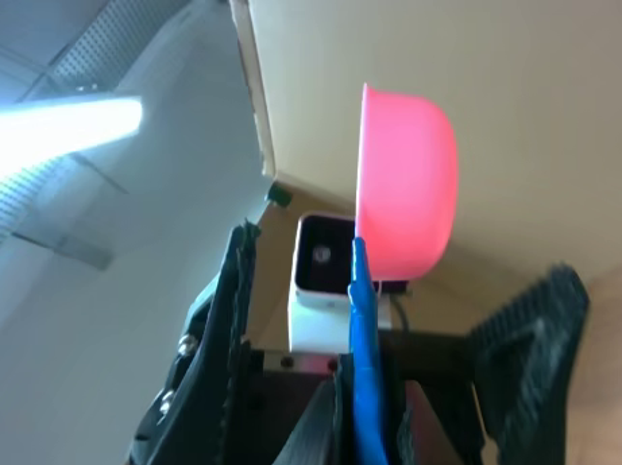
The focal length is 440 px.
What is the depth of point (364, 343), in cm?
9.0
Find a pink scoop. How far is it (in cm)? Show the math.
Position in the image: (409, 166)
Opposite edges: (401, 279), (412, 96)
Apparent size = √((412 − 401)² + (279 − 96)²) = 183 px
Physical size ≈ 5.8 cm
Depth = focal length × physical size ÷ apparent size = 440 × 5.8 ÷ 183 = 13.9 cm
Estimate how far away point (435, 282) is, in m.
1.029
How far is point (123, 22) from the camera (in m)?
2.045
